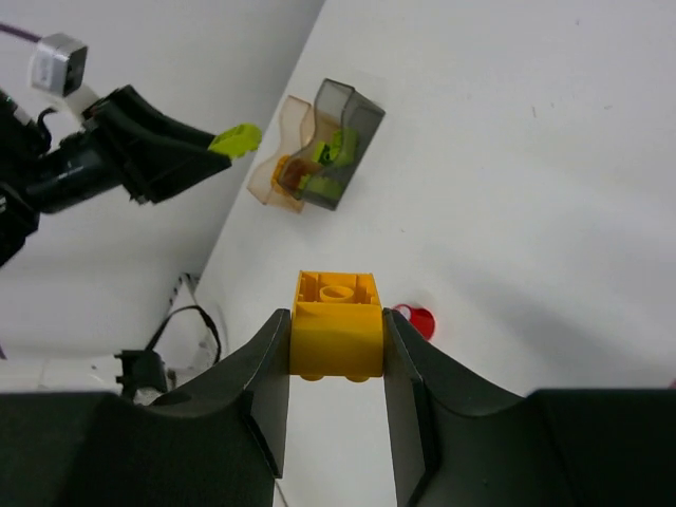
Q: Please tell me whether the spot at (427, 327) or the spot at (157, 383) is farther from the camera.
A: spot at (157, 383)
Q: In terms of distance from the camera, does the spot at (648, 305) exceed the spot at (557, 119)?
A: Nope
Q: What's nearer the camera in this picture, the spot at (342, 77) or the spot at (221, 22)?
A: spot at (342, 77)
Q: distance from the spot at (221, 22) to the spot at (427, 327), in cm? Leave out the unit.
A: 69
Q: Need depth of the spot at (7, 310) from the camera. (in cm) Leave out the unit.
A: 83
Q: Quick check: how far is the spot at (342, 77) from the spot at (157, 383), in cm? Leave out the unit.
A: 55
